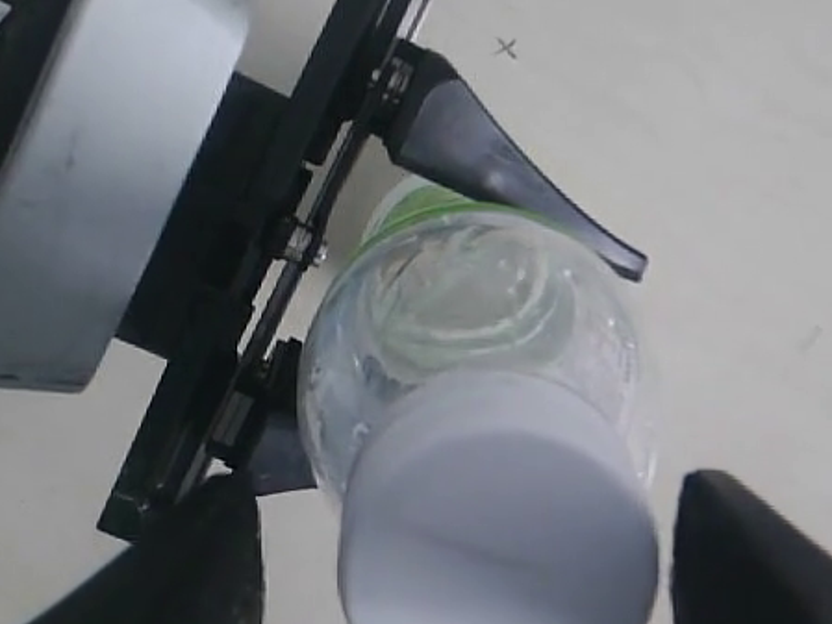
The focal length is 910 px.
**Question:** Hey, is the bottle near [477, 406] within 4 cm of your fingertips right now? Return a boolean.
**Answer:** true

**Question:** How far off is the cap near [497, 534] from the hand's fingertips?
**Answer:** It's 1.5 cm.

